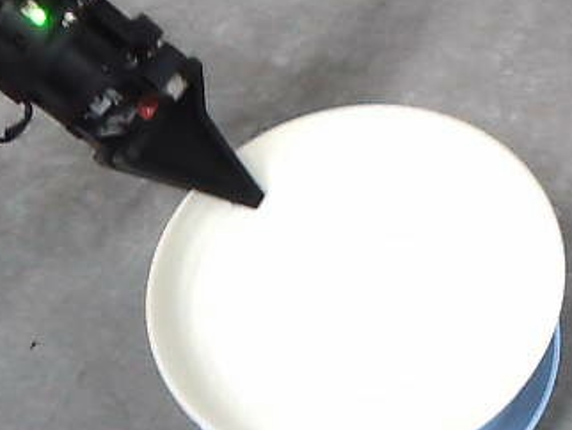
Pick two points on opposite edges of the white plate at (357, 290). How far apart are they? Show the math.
Physical size ≈ 19.4 cm
Opposite edges: (148, 288), (562, 288)
Size in the image = 562 − 148 = 414 px
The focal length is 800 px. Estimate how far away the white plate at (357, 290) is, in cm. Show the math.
Distance = focal length × physical size / size in the image = 800 × 19.4 / 414 = 37.5 cm
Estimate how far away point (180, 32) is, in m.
0.632
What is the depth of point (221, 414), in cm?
35.7
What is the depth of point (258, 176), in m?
0.418
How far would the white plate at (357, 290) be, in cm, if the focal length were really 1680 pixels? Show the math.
Distance = focal length × physical size / size in the image = 1680 × 19.4 / 414 = 78.7 cm
